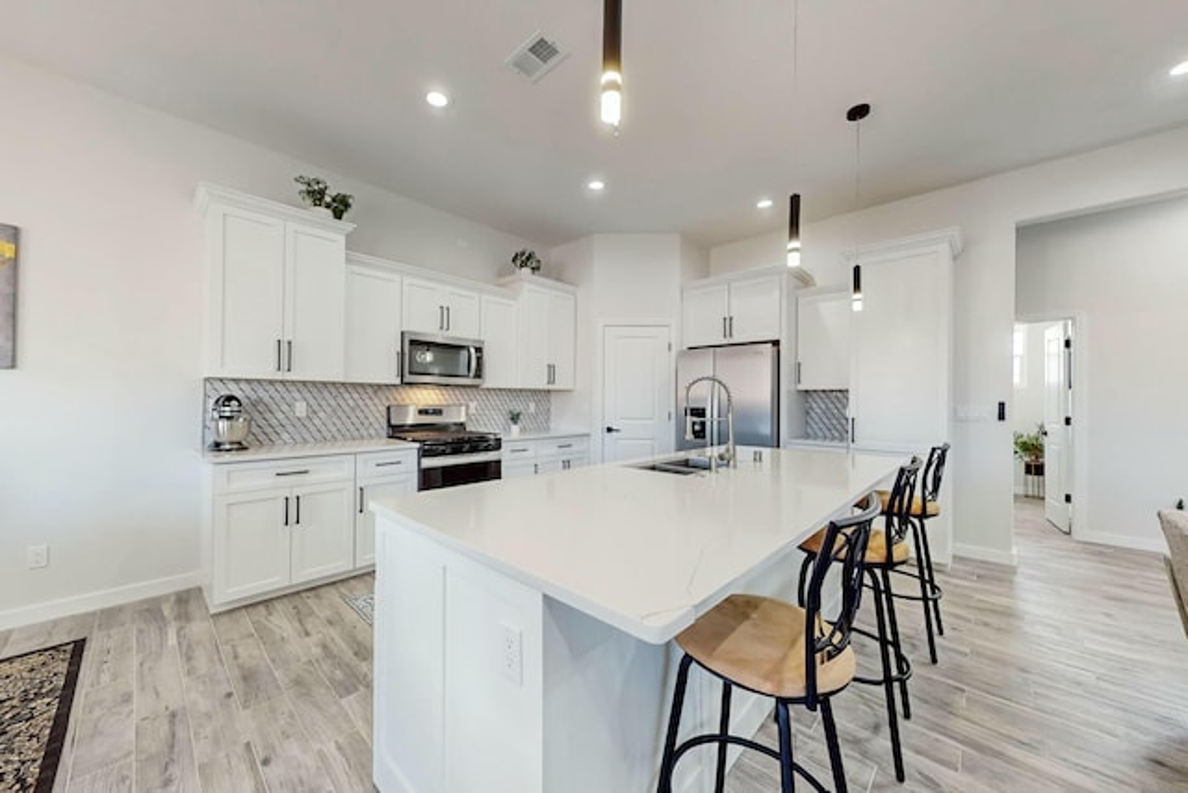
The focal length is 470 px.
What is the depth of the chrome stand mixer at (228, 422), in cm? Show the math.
Opposite edges: (230, 393), (230, 450)
True size ≈ 35.4 cm
Apparent size = 450 - 393 = 57 px
Distance from the camera = focal length * true size / apparent size = 470 * 35.4 / 57 = 291.9 cm
